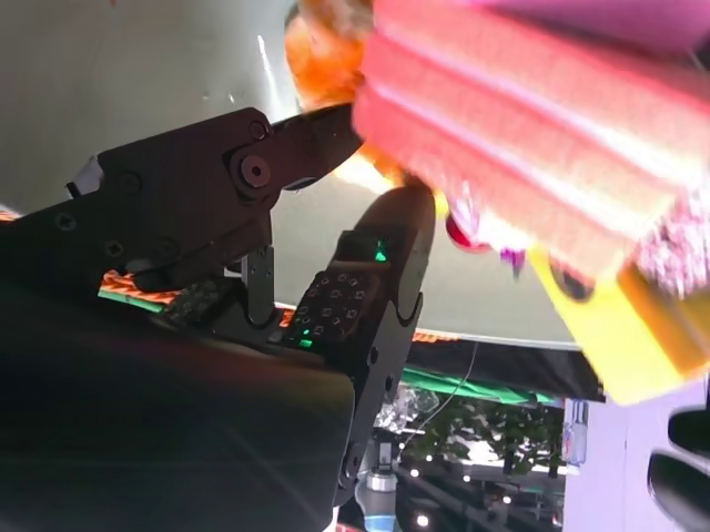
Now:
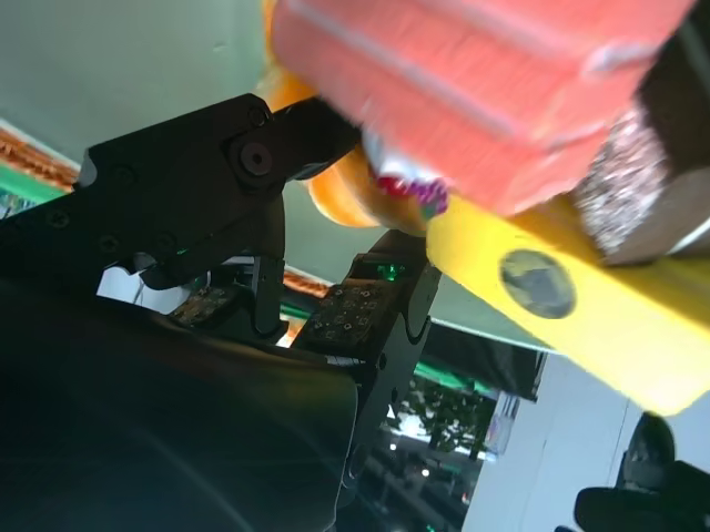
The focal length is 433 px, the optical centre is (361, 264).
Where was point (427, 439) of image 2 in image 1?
[501, 464]
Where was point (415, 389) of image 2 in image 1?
[476, 413]
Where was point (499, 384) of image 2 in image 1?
[562, 390]
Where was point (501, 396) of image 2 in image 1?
[568, 403]
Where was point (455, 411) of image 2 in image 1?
[523, 429]
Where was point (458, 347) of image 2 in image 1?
[511, 362]
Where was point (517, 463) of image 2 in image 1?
[602, 472]
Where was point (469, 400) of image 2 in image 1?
[535, 414]
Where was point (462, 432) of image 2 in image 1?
[535, 449]
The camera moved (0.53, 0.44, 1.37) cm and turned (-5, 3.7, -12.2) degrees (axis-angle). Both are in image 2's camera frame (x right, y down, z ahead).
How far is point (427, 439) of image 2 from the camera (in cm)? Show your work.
Match in image 1: (501, 464)
Lens distortion: small
Corrected for the turn = (501, 464) rotated by (5, -3.7, 12.2) degrees = (427, 438)
Disparity in y = 438 - 439 = -1 px, too small to triangulate
Depth by eye ≈ 409.4 cm
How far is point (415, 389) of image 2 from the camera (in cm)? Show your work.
Match in image 1: (476, 413)
Lens distortion: small
Corrected for the turn = (476, 413) rotated by (5, -3.7, 12.2) degrees = (415, 388)
Disparity in y = 388 - 389 = -1 px, too small to triangulate
Depth by eye ≈ 405.0 cm
